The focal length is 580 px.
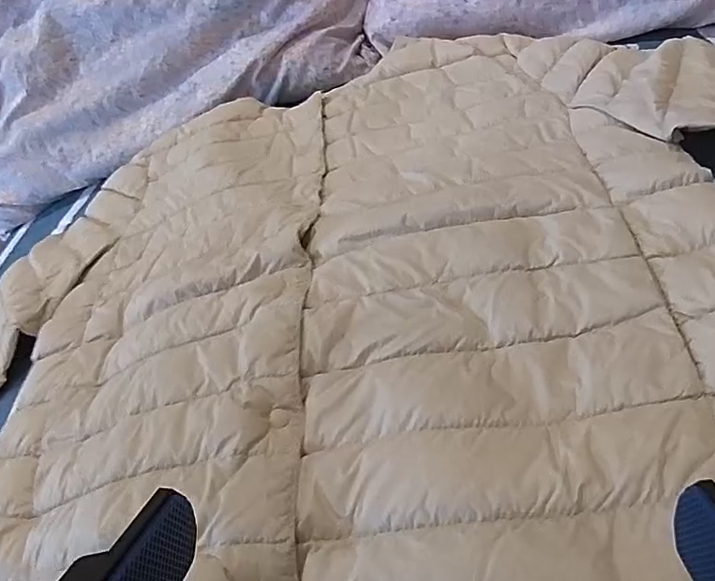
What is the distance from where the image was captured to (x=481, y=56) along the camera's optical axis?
0.52 meters

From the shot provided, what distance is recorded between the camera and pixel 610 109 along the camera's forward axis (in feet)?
1.22

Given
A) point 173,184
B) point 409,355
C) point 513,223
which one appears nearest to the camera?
point 409,355

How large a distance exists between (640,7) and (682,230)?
1.143 ft

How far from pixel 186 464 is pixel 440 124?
326 millimetres

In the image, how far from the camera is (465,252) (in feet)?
1.04

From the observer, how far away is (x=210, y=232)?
0.43 m

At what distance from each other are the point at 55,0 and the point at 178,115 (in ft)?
0.85

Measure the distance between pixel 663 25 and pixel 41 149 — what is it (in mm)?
775

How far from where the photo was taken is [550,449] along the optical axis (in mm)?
218

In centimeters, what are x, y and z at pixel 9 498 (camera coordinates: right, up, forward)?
(-24.0, -13.3, 32.1)

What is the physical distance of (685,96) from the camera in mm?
355

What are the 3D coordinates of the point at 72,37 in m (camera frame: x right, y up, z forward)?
(-0.381, 0.330, 0.639)

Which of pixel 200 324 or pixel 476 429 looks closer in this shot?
pixel 476 429

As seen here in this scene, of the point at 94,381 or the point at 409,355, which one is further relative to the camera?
the point at 94,381

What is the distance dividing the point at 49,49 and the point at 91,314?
1.471 ft

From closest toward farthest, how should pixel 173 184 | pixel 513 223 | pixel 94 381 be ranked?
pixel 513 223 < pixel 94 381 < pixel 173 184

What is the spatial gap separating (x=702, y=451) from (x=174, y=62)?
0.66 metres

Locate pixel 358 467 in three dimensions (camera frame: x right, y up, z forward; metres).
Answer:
(-0.001, -0.076, 0.243)

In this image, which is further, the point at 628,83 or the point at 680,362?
the point at 628,83

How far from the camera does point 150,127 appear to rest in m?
0.66

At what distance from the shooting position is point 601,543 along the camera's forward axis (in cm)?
18.3

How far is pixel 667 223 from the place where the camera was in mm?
283
